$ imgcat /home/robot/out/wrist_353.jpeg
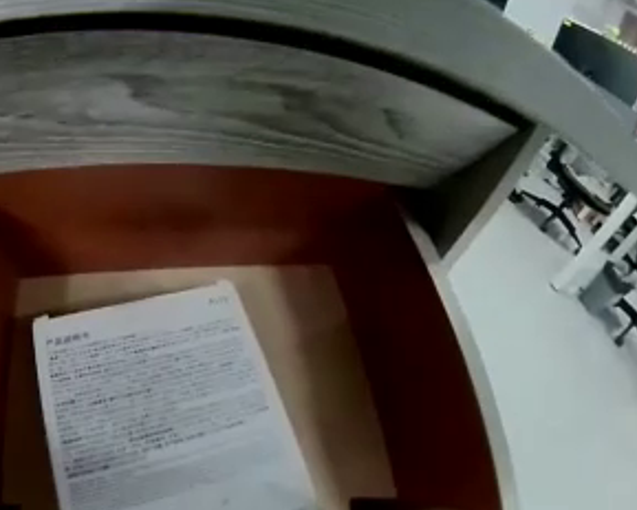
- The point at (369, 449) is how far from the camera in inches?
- Approx. 6in
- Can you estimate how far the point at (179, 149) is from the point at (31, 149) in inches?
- Approx. 2in
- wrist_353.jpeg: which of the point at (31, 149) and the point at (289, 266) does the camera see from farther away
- The point at (289, 266)
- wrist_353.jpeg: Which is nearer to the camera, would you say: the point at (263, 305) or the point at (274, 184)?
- The point at (274, 184)
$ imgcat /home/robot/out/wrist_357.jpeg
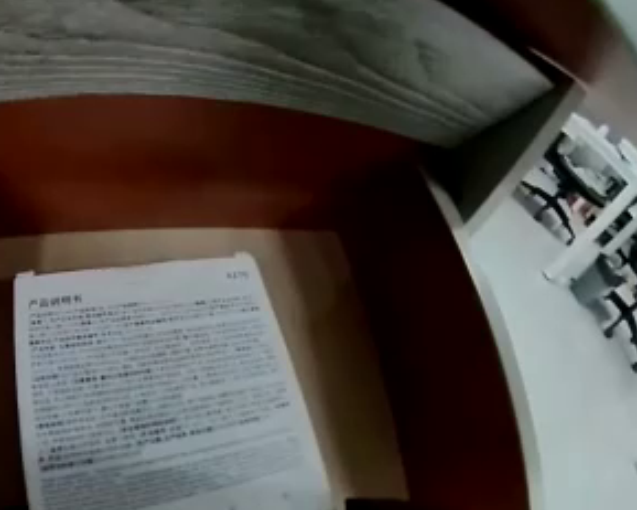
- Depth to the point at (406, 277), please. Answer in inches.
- Approx. 6in
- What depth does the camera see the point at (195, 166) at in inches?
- Approx. 5in
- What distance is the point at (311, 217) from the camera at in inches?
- Approx. 7in
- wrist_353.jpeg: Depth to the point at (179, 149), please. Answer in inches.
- Approx. 4in
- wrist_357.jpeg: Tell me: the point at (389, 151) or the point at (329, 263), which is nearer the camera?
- The point at (389, 151)
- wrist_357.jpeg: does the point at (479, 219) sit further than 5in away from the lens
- Yes
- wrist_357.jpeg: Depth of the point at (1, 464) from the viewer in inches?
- Approx. 2in
